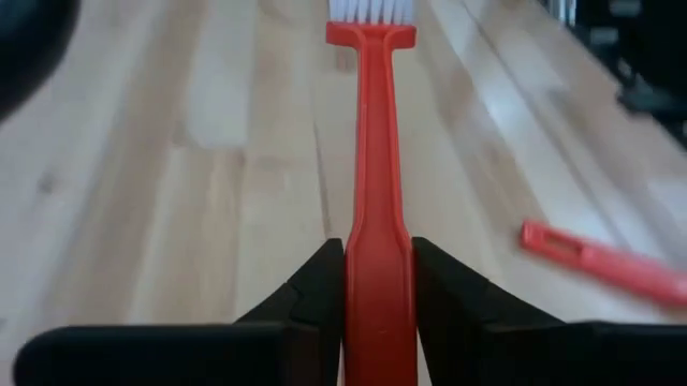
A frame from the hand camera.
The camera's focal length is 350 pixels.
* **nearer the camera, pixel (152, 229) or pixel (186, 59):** pixel (152, 229)
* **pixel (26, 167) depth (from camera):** 18.7 cm
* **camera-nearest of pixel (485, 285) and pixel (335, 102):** pixel (485, 285)
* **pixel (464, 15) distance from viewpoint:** 35.6 cm
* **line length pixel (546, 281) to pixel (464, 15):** 29.2 cm
